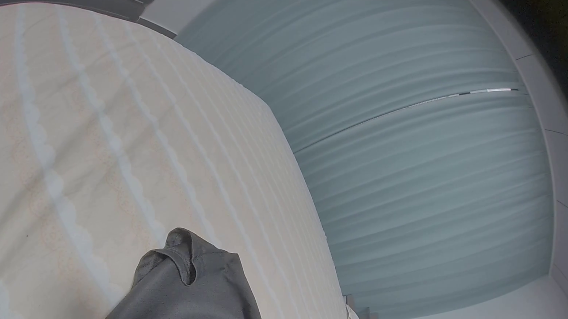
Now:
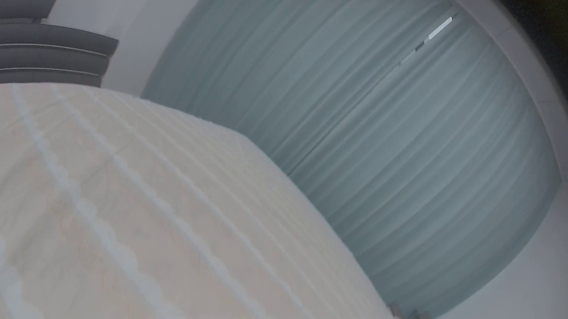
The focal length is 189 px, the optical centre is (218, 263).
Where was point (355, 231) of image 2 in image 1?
[336, 222]
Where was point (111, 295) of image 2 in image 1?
[174, 187]
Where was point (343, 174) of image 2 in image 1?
[343, 169]
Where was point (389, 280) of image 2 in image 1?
[352, 275]
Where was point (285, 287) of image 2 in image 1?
[261, 226]
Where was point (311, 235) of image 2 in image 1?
[293, 206]
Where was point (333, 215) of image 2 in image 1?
[322, 202]
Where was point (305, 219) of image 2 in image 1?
[293, 193]
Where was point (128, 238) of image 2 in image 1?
[183, 162]
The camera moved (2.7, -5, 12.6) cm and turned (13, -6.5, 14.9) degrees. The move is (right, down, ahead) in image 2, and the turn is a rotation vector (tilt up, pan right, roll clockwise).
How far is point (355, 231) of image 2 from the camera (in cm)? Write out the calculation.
Same point in image 1: (336, 222)
Lens distortion: too large to triangulate
Depth ≈ 114.1 cm
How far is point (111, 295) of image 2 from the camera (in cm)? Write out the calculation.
Same point in image 1: (174, 187)
Lens distortion: too large to triangulate
Depth ≈ 11.4 cm
